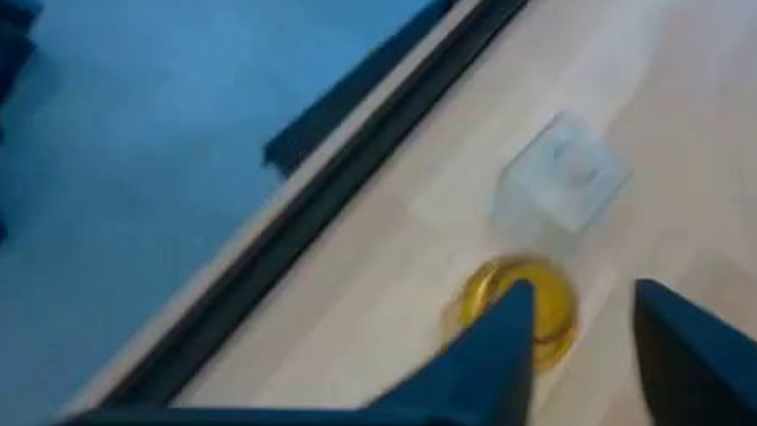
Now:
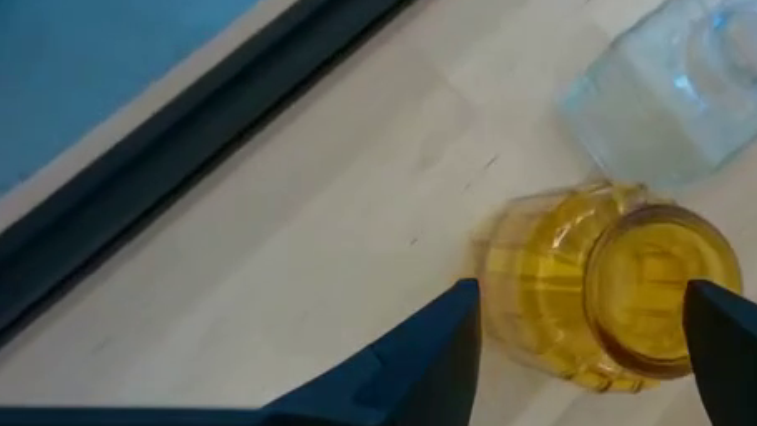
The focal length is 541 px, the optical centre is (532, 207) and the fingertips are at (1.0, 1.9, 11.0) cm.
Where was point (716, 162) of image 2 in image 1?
[578, 231]
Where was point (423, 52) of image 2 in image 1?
[394, 195]
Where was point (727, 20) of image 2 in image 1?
[561, 152]
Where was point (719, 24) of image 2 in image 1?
[557, 155]
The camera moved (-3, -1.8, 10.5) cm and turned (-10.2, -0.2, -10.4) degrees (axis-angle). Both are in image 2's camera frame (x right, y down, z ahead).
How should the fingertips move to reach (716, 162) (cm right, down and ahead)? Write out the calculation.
In image 1: (578, 231)
Lens distortion: small
Without the rotation = (578, 231) rotated by (10.2, 0.2, 10.4) degrees = (584, 143)
Shift in x = 584 − 716 = -132 px
Pixels from centre = 584 − 532 = 52 px
Depth = (focal length × move right − pixels from centre × move ahead) / shift = (541 × (-3) − 52 × 10.5) / (-132) = (-1623 − 546) / (-132) = -2169 / (-132) = 16.4 cm
Right of the camera = (x − centre x) × depth / focal length = (716 − 532) × 16.4 / 541 = 5.6 cm
Down from the camera = (y − centre y) × depth / focal length = (162 − 207) × 16.4 / 541 = -1.4 cm
Offset = (right, down, depth) − fingertips = (5.6, -1.4, 16.4) − (1.0, 1.9, 11.0) = (4.6, -3.3, 5.4) cm
If I closed now, would that point be between the fingertips? no
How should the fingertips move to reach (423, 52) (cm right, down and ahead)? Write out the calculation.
In image 1: (394, 195)
Lens distortion: small
Without the rotation = (394, 195) rotated by (10.2, 0.2, 10.4) degrees = (406, 72)
Shift in y = 72 − 52 = 20 px
Pixels from centre = 72 − 207 = -135 px
Depth = (focal length × move down − pixels from centre × move ahead) / shift = (541 × (-1.8) − (-135) × 10.5) / 20 = (-973.8 − (-1417.5)) / 20 = 443.7 / 20 = 22.2 cm
Right of the camera = (x − centre x) × depth / focal length = (423 − 532) × 22.2 / 541 = -4.5 cm
Down from the camera = (y − centre y) × depth / focal length = (52 − 207) × 22.2 / 541 = -6.4 cm
Offset = (right, down, depth) − fingertips = (-4.5, -6.4, 22.2) − (1.0, 1.9, 11.0) = (-5.5, -8.3, 11.2) cm
If I closed now, would that point be between the fingertips? no
